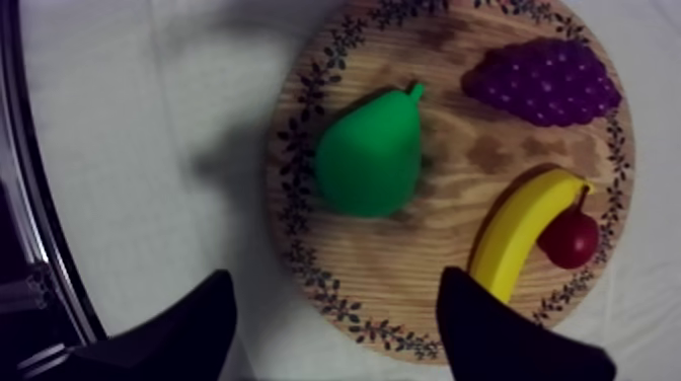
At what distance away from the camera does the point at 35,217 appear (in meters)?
0.25

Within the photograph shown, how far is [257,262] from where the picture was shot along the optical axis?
0.27 metres

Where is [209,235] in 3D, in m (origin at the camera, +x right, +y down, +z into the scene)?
(-0.100, 0.030, 0.263)

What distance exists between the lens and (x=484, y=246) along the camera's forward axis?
0.27 meters

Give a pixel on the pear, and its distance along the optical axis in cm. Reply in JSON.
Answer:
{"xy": [371, 152], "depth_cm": 21.5}

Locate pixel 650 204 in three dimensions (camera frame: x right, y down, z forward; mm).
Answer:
(292, 12, 305)

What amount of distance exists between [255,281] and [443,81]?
0.635 ft

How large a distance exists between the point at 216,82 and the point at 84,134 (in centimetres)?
11.0

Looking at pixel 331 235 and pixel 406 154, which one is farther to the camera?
pixel 331 235

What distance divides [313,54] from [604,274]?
31.9 cm

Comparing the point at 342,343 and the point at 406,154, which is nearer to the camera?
the point at 406,154

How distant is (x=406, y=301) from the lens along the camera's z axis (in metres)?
0.28

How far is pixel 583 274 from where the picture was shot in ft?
0.96

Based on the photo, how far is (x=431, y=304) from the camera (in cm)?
28.6

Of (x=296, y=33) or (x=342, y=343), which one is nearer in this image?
(x=296, y=33)

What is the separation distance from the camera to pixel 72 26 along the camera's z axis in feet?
0.72

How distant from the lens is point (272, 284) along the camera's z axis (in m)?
0.27

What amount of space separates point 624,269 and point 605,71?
204 mm
